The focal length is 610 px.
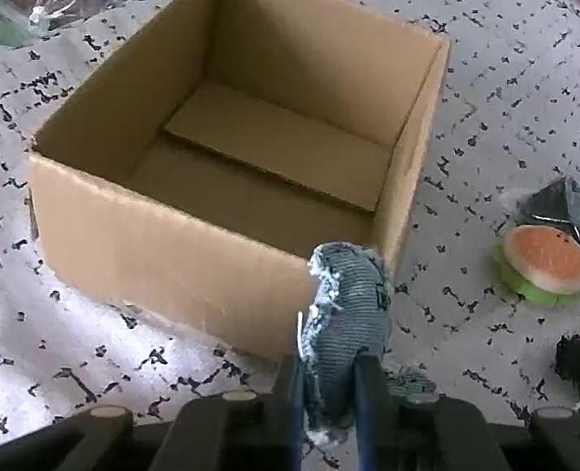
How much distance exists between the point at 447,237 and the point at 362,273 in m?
0.24

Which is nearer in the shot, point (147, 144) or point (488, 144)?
point (147, 144)

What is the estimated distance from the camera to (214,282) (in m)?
0.23

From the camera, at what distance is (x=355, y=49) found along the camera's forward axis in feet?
1.16

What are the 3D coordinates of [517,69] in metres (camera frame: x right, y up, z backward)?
(0.201, 0.149, -0.499)

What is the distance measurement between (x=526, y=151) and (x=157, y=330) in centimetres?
30.7

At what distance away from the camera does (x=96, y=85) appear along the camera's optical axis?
25.6 cm

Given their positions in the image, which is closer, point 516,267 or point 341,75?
point 516,267

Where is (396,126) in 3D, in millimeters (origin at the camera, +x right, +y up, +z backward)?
(68, 70, -381)

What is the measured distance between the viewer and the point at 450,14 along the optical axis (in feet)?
1.72

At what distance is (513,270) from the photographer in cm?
33.7

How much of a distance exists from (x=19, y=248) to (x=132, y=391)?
0.324 feet

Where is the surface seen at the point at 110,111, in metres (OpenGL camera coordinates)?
(-0.088, 0.060, -0.281)

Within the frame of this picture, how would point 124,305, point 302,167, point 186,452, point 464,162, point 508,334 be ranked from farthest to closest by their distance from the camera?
point 464,162
point 302,167
point 508,334
point 124,305
point 186,452

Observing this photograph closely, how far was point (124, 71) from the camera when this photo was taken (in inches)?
10.89

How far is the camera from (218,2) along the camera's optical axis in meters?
0.36

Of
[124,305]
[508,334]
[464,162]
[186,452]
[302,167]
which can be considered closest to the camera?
[186,452]

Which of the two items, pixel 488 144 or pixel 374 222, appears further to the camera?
pixel 488 144

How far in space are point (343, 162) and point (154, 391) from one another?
18.6cm

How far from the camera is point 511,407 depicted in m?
0.29

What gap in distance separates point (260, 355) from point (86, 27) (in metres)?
0.28

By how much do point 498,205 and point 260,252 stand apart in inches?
9.19

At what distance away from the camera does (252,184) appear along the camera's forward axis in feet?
1.16
